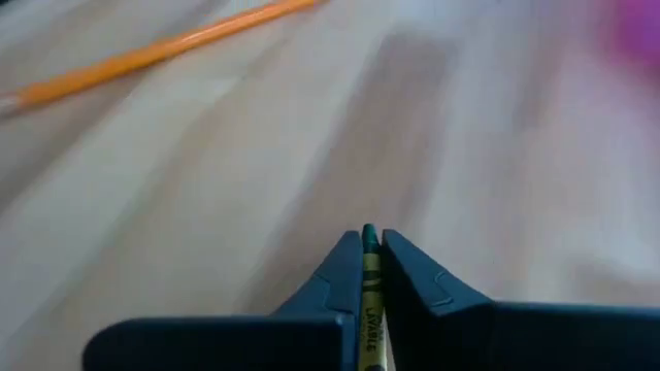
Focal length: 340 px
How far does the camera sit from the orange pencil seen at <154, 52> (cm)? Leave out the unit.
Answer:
16.6
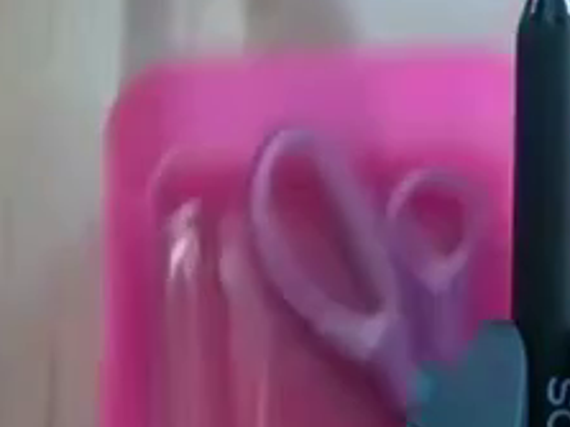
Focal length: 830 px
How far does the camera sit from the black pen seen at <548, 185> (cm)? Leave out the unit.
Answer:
9.9
